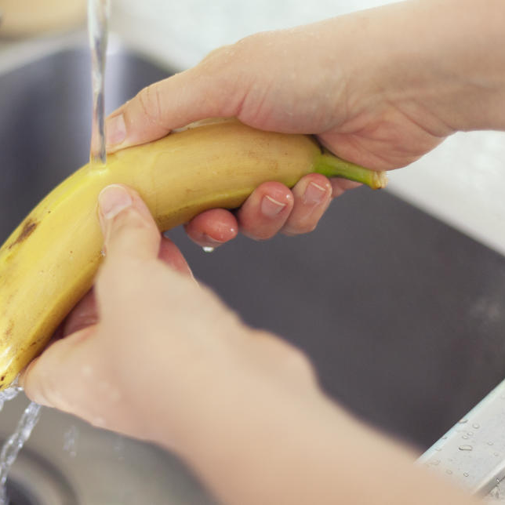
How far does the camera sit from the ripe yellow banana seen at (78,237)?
52.8 cm
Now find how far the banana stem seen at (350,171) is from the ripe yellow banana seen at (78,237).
11.8 cm
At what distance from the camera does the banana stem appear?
57.4 cm
